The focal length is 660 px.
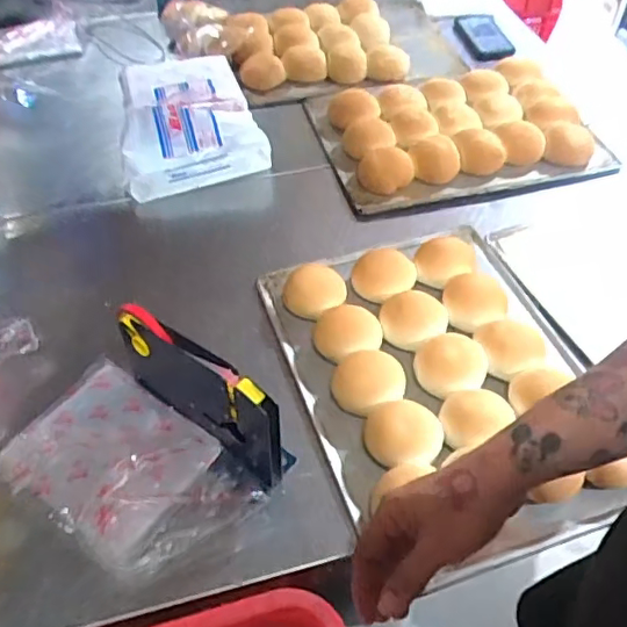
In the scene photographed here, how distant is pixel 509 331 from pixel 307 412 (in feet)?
0.82

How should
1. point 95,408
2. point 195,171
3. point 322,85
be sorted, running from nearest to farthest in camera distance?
point 95,408 → point 195,171 → point 322,85

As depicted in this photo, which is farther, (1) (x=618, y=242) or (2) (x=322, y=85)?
(2) (x=322, y=85)

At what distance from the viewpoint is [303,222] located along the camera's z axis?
100.2 centimetres

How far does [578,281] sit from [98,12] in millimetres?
1169

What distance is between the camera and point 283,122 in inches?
45.72

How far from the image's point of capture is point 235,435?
2.233 feet

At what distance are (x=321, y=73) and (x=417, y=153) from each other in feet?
1.11

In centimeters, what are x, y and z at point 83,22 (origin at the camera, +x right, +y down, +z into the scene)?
(-49.9, -63.0, 142.7)

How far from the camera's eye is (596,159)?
102.6cm

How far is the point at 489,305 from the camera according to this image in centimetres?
82.8

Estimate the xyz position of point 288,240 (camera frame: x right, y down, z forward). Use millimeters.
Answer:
(-37, -109, 989)

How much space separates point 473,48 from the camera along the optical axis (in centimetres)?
135.5

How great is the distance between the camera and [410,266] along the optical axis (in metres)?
0.87

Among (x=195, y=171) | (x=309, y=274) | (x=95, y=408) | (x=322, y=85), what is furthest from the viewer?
(x=322, y=85)

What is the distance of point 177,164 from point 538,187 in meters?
0.56

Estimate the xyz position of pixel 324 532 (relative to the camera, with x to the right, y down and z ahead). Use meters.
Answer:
(0.011, 0.218, 0.656)

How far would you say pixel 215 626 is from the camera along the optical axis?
0.61 m

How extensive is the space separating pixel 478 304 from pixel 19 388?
1.895ft

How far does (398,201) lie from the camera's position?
1006mm

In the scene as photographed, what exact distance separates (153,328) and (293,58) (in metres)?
0.76

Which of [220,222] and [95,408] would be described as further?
[220,222]
